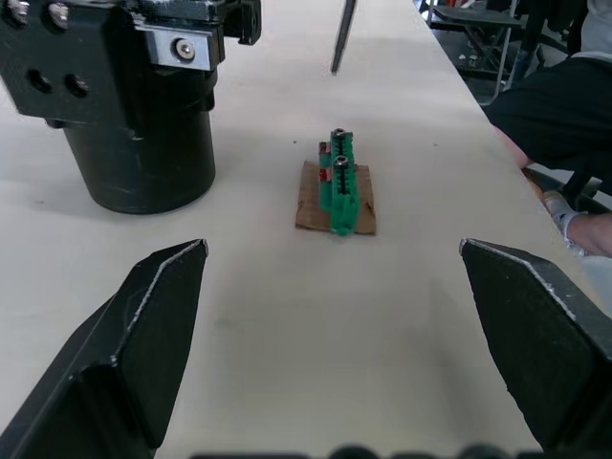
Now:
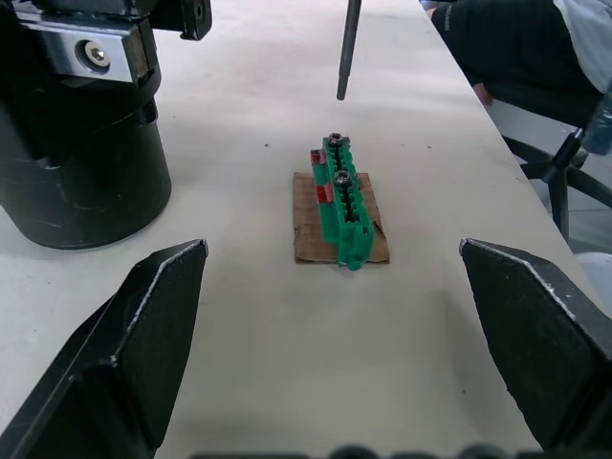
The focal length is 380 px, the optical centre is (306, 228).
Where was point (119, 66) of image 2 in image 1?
[201, 58]
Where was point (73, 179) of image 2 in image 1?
[148, 150]
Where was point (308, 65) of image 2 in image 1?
[329, 81]
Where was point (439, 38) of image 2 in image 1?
[447, 62]
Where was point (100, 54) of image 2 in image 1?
[187, 49]
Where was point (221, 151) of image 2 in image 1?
[256, 146]
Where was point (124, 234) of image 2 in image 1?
[178, 204]
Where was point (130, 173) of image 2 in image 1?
[189, 151]
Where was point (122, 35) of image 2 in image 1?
[207, 35]
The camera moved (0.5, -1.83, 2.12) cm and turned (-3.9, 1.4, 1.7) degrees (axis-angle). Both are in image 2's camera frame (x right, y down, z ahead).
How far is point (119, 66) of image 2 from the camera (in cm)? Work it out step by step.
Match in image 1: (201, 58)
Lens distortion: small
Without the rotation = (201, 58) rotated by (3.9, -1.4, -1.7) degrees = (182, 28)
Disparity in x = 182 - 119 = 63 px
Pixels from centre = 182 - 306 = -124 px
Depth = (focal length · move right - pixels from centre · move ahead) / disparity = (380 · 0.5 - (-124) · 2.12) / 63 = (190 - (-262.88)) / 63 = 452.88 / 63 = 7.2 cm
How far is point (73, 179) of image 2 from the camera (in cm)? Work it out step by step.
Match in image 1: (148, 150)
Lens distortion: small
Without the rotation = (148, 150) rotated by (3.9, -1.4, -1.7) degrees = (132, 127)
Disparity in x = 132 - 73 = 59 px
Pixels from centre = 132 - 306 = -174 px
Depth = (focal length · move right - pixels from centre · move ahead) / disparity = (380 · 0.5 - (-174) · 2.12) / 59 = (190 - (-368.88)) / 59 = 558.88 / 59 = 9.5 cm
